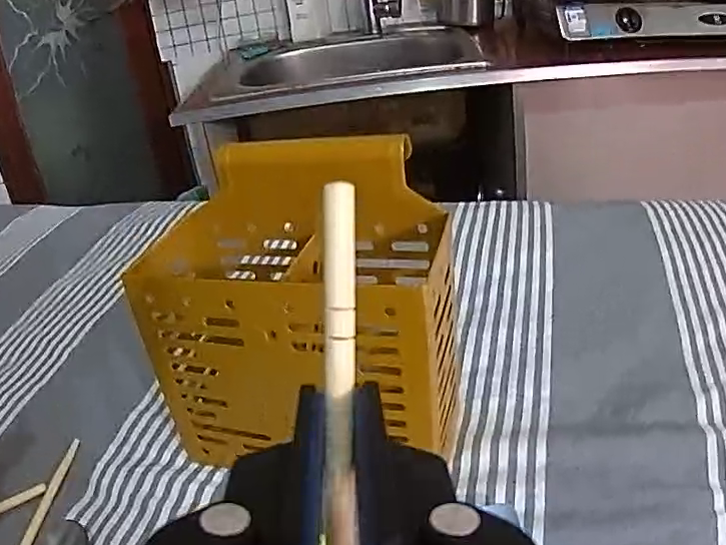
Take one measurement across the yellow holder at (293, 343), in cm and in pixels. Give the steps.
True size ~ 13.4 cm
Opposite edges: (283, 141), (295, 407)
Size in the image = sqrt((295 - 283)**2 + (407 - 141)**2) = 266 px
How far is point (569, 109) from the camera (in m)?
1.06
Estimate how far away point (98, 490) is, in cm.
32.2
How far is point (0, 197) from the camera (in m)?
1.77
